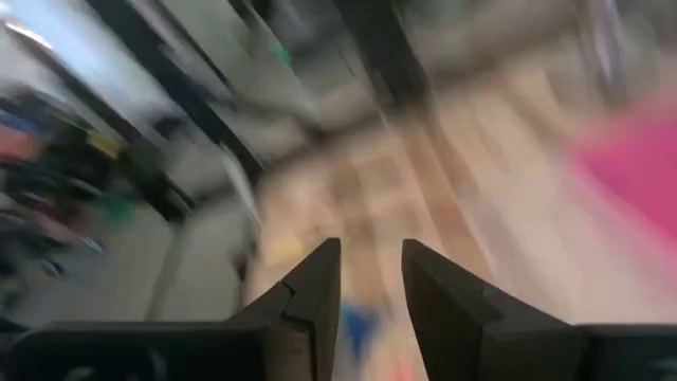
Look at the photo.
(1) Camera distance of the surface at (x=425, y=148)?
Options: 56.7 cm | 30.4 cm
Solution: 56.7 cm
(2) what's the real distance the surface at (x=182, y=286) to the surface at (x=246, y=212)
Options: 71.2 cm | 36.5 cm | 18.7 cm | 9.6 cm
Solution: 18.7 cm
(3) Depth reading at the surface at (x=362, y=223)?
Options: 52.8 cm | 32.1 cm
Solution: 52.8 cm
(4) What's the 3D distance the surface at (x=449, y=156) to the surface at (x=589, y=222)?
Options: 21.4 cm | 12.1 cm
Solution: 21.4 cm
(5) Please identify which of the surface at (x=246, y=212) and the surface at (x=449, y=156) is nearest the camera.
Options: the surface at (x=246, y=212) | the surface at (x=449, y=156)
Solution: the surface at (x=449, y=156)
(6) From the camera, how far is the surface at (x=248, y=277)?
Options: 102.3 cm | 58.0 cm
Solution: 58.0 cm
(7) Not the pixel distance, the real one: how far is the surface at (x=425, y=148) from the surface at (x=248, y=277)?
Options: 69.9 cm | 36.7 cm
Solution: 36.7 cm
